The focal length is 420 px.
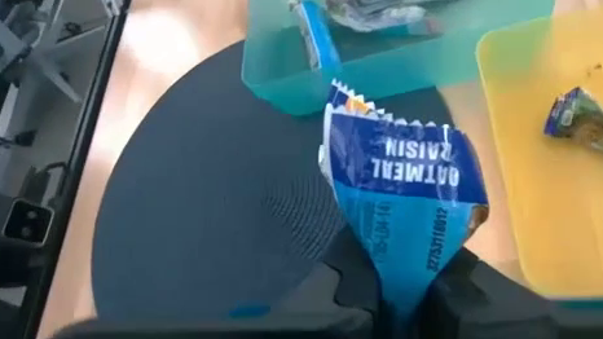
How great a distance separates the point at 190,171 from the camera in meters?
0.45

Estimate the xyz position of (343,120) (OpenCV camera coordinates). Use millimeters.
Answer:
(8, -9, 76)

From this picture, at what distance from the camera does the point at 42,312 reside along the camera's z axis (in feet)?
1.53

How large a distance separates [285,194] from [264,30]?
0.17 metres

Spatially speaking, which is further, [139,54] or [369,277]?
[139,54]

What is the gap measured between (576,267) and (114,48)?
23.87 inches

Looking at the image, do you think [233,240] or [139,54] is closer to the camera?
[233,240]

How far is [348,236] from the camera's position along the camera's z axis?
0.277ft

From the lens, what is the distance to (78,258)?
0.47m

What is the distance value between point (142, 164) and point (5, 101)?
1.88 metres

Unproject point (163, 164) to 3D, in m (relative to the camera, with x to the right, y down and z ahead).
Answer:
(-0.147, -0.005, 0.465)

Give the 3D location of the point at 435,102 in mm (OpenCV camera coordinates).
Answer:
(117, -58, 354)

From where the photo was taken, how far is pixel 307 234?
360 mm

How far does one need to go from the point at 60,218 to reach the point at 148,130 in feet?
0.46

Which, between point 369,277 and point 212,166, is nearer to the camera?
point 369,277

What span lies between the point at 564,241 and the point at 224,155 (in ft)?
1.02

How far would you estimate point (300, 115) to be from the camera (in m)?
0.41

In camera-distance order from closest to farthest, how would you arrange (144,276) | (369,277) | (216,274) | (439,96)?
(369,277)
(439,96)
(216,274)
(144,276)

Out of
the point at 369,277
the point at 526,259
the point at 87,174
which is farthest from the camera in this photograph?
the point at 87,174

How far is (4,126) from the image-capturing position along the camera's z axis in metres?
1.93

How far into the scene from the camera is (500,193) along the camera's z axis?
30.6 cm

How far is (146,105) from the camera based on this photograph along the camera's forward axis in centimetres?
52.1

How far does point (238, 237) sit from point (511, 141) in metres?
0.25
